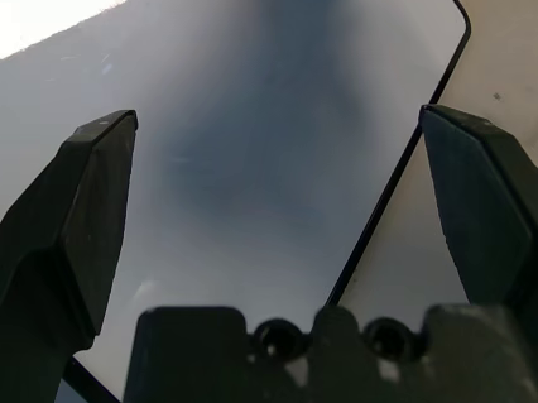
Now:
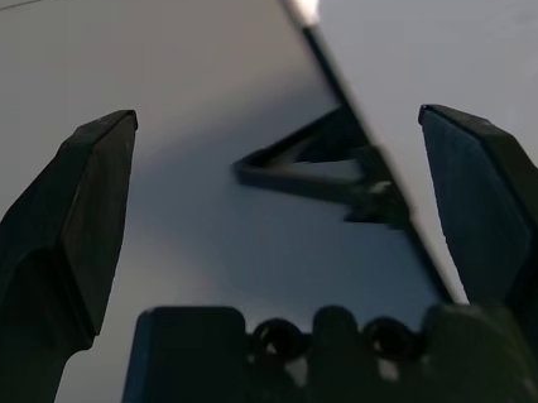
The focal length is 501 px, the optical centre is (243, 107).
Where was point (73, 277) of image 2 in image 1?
on the gripper
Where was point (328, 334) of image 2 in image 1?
on the gripper
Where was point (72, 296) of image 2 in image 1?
on the gripper
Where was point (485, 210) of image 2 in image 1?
on the gripper
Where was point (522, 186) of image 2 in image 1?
on the gripper
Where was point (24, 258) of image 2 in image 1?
on the gripper
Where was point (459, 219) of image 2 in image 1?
on the gripper
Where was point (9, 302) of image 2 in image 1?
on the gripper
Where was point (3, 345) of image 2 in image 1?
on the gripper
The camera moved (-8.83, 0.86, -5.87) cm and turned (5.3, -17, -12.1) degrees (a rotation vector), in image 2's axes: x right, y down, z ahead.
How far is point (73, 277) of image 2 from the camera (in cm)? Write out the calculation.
Match in image 1: it moves with the camera, so can't triangulate
Depth ≈ 8.0 cm
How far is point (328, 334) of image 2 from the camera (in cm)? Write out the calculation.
Match in image 1: it moves with the camera, so can't triangulate
Depth ≈ 5.8 cm
